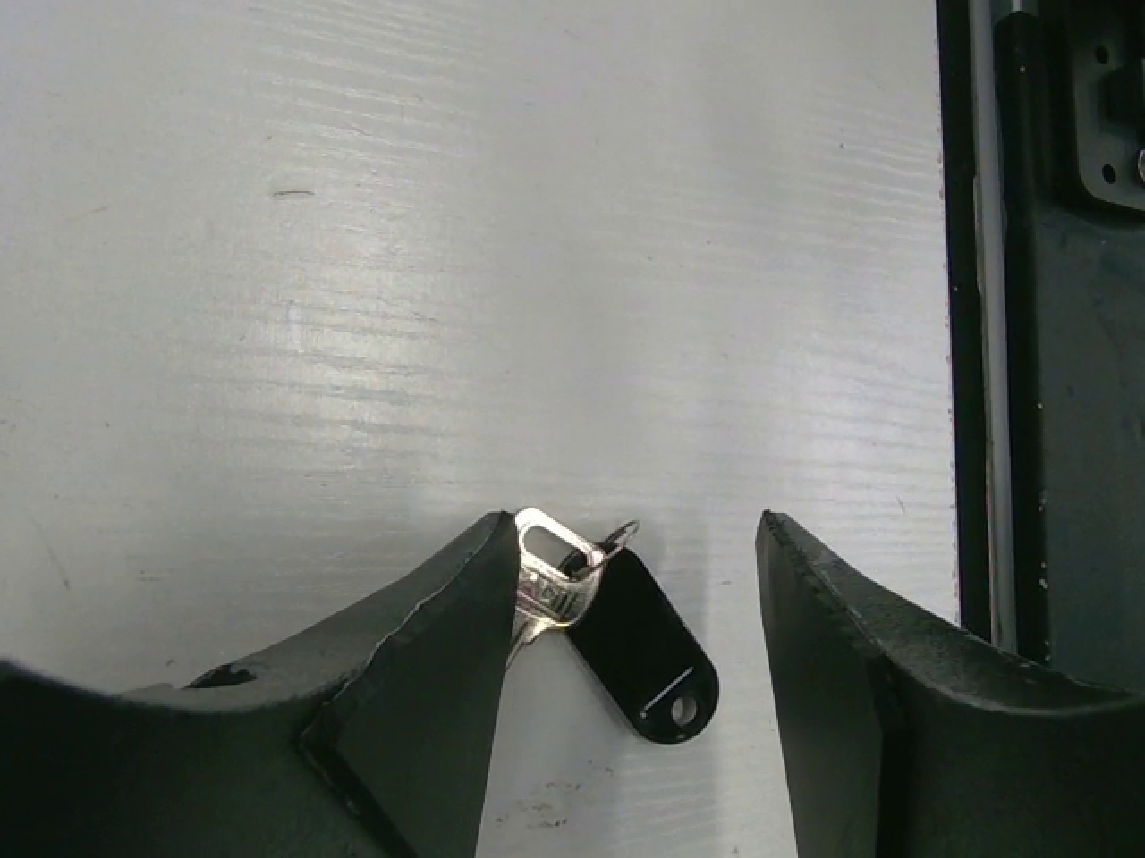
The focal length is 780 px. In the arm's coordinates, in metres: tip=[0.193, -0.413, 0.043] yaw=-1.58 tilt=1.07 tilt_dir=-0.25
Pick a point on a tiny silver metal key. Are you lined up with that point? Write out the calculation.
Tiny silver metal key: at (553, 597)
Going straight down, the gripper lands at: (607, 534)
Gap right in the image ≈ -0.012 m
Gap up in the image ≈ -0.013 m
Image right, in the arm's axes = (cos(yaw), sin(yaw)) = (cos(-1.58), sin(-1.58)) = (-0.009, -1.000)
Image up, in the arm's axes = (-sin(yaw), cos(yaw)) = (1.000, -0.009)
Move = gap right × image right + gap up × image up = -0.012 × (-0.009, -1.000) + (-0.013) × (1.000, -0.009) = (-0.013, 0.012) m
New position = tip + move = (0.193, -0.413) + (-0.013, 0.012) = (0.180, -0.401) m
Distance to move = √((-0.013)² + 0.012²) = 0.018 m
Lined up (within 0.02 m)? 0.018 < 0.02, so yes
